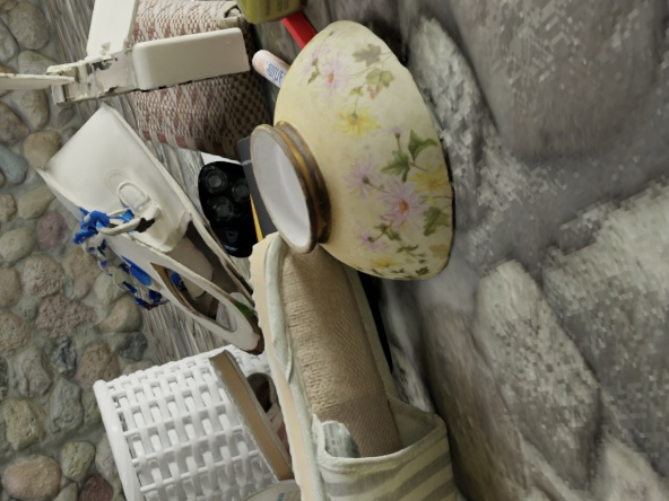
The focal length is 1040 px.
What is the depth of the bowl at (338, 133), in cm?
55.3
